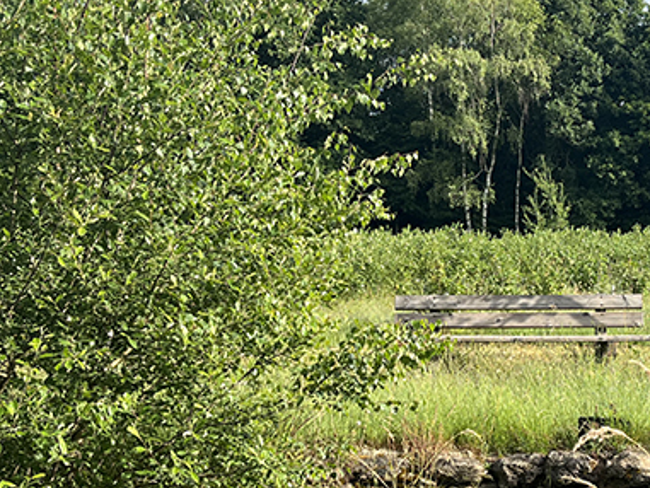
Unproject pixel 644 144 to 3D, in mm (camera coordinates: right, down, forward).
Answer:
(14991, -4702, 40963)

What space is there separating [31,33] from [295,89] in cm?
128

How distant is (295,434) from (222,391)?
158cm

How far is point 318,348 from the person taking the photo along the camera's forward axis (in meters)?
5.12

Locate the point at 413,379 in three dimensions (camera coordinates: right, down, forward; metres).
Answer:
(0.77, 1.18, 7.66)

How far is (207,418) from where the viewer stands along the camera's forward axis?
4.41m

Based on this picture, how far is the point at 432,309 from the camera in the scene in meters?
11.1

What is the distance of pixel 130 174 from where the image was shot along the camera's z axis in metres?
4.22

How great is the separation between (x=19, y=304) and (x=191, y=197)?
3.22 ft

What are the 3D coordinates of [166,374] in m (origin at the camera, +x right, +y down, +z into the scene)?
(-0.78, 0.65, 4.50)

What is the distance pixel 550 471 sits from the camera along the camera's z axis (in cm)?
588

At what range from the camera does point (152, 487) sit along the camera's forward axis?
4.67 metres

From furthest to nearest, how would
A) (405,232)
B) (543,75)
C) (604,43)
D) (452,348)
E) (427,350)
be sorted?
(604,43) → (543,75) → (405,232) → (452,348) → (427,350)

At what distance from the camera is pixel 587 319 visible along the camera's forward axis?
10881 mm

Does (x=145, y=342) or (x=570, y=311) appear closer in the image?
(x=145, y=342)

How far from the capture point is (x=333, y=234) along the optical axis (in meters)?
4.88

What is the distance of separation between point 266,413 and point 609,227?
1550 inches

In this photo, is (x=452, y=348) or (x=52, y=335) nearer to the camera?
(x=52, y=335)

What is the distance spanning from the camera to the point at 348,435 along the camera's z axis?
6.33 metres

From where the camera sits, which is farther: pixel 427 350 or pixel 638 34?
pixel 638 34

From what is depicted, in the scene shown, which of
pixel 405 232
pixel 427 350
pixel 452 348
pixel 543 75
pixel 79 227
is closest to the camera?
pixel 79 227

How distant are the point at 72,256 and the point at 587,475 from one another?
367cm

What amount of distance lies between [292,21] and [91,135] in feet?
4.55
